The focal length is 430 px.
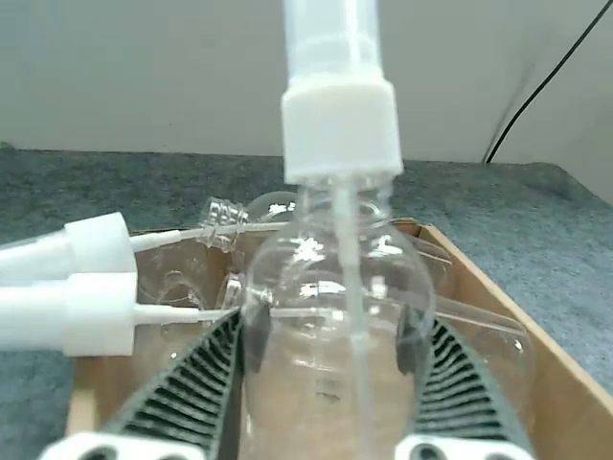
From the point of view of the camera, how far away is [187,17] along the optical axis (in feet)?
0.988

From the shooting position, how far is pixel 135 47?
0.302m

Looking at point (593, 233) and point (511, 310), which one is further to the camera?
point (593, 233)

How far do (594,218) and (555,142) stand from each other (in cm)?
13.0

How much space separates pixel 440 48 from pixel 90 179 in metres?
0.293

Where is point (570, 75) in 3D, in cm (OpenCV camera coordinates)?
(24.6, -15.1, 42.2)

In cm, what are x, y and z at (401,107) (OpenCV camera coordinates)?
(7.6, -11.1, 39.0)

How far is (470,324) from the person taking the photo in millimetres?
166

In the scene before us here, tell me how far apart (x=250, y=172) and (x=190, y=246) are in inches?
7.34

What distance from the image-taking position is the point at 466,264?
7.60 inches

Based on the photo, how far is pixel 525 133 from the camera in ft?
1.463

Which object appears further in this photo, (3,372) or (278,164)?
(278,164)

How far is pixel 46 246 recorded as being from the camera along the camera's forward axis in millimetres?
126

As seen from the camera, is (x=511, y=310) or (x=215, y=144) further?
(x=215, y=144)

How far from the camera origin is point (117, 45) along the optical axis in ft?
0.977

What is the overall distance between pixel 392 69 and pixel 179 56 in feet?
0.562

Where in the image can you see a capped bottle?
[335,267]

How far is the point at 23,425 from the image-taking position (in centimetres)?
14.7
